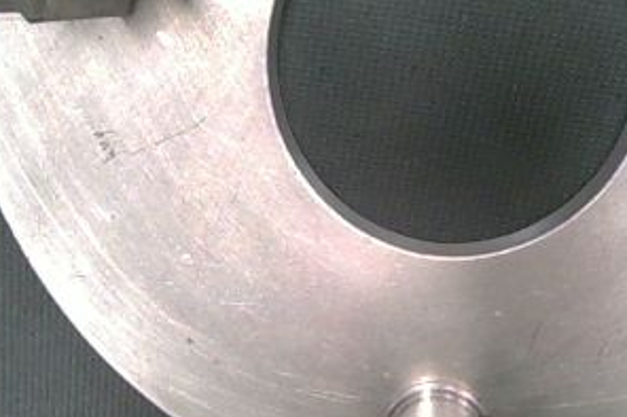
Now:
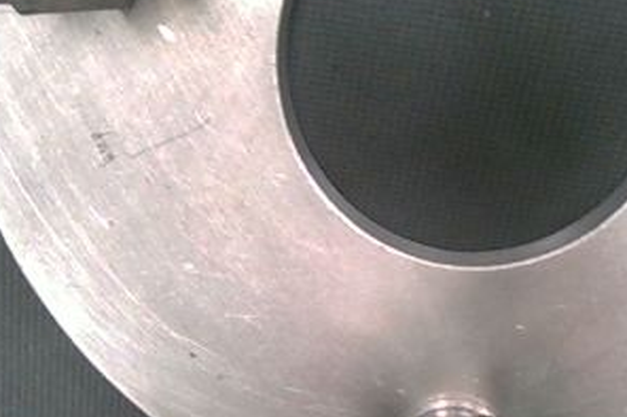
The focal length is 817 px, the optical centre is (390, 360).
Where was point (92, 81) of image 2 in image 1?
[94, 83]
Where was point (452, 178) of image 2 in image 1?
[433, 173]
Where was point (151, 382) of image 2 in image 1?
[151, 367]
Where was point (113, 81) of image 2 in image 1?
[114, 83]
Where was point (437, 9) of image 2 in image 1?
[417, 15]
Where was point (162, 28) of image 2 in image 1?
[160, 34]
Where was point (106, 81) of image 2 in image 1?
[108, 83]
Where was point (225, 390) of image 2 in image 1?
[221, 374]
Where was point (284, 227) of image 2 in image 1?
[276, 220]
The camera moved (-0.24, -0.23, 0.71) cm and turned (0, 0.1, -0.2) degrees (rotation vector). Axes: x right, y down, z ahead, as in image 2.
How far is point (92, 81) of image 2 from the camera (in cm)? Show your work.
Same point in image 1: (94, 83)
Lens distortion: small
Corrected for the turn = (94, 83) rotated by (0, -0.1, 0.2) degrees = (93, 82)
Disparity in x = 93 - 92 = 1 px, too small to triangulate
Depth ~ 10.5 cm
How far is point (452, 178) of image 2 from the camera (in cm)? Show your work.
Same point in image 1: (433, 173)
Lens distortion: small
Corrected for the turn = (433, 173) rotated by (0, -0.1, 0.2) degrees = (432, 173)
Disparity in x = 432 - 452 = -20 px
Pixels from centre = 432 - 390 = 42 px
Depth = (focal length * move right - pixels from centre * move ahead) / disparity = (817 * (-0.24) - 42 * 0.71) / (-20) = (-196.08 - 29.82) / (-20) = -225.9 / (-20) = 11.3 cm
